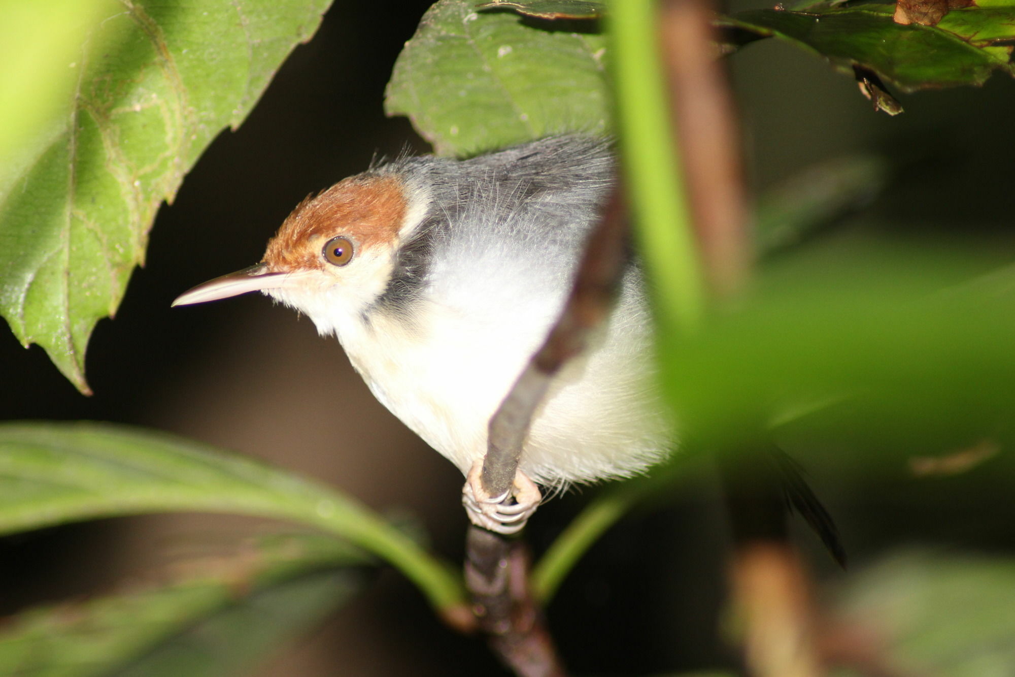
open gripper how much for the blurred green stem seen at (595, 527)? Use centimetres. Number only.
Answer:
0.4
How wide is the small bird where the fingers would close on it? Use centimetres. Number only.
Answer:
4.4
